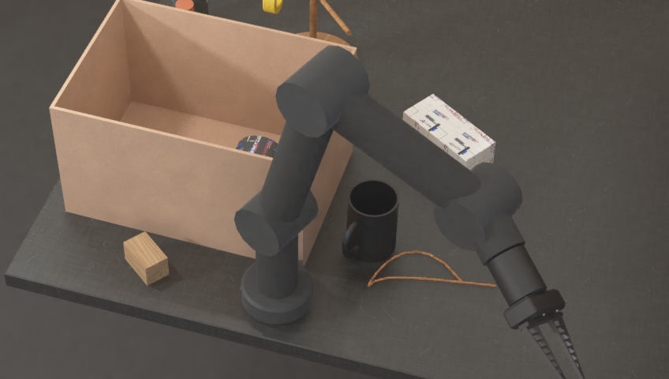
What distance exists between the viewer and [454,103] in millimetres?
2550

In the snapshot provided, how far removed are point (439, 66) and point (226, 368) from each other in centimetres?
86.4

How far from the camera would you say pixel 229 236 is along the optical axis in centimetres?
229.4

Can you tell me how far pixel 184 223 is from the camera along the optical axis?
2.305 m

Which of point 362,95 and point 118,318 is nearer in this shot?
point 362,95

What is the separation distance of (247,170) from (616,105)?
2.314ft

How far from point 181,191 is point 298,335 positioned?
270 millimetres

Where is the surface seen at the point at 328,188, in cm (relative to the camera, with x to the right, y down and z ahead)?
(-0.9, -0.2, 234.8)

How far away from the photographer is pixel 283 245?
2105mm

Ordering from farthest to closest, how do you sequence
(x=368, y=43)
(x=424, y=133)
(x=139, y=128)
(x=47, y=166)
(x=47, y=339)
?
(x=47, y=166)
(x=47, y=339)
(x=368, y=43)
(x=424, y=133)
(x=139, y=128)

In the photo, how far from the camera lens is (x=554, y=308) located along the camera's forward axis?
194.4cm

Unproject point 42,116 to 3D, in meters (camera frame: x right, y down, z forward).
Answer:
(-0.677, -0.170, 3.607)

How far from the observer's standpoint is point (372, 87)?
8.438 feet

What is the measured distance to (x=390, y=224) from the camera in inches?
89.18

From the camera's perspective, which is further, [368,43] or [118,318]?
[118,318]

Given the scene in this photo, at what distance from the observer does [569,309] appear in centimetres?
226.1

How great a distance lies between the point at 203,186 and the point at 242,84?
0.850 ft
